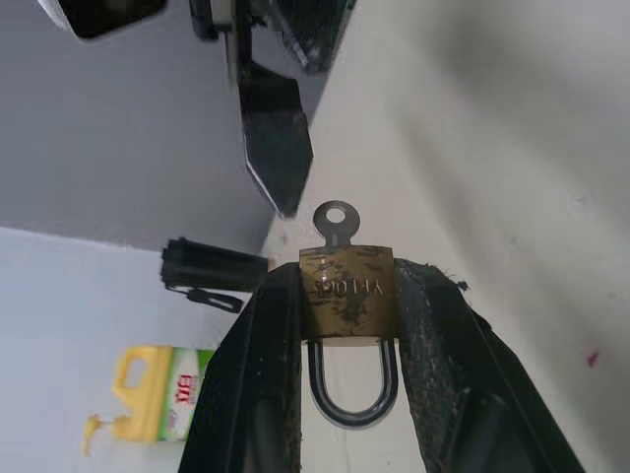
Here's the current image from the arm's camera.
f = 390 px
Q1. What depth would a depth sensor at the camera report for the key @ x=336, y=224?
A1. about 10.8 centimetres

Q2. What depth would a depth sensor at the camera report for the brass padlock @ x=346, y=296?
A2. about 8.9 centimetres

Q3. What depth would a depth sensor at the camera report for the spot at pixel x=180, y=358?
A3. about 69.7 centimetres

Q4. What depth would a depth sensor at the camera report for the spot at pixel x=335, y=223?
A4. about 10.9 centimetres

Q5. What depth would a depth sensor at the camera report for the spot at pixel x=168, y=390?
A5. about 65.2 centimetres

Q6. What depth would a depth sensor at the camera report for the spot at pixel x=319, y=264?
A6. about 9.3 centimetres

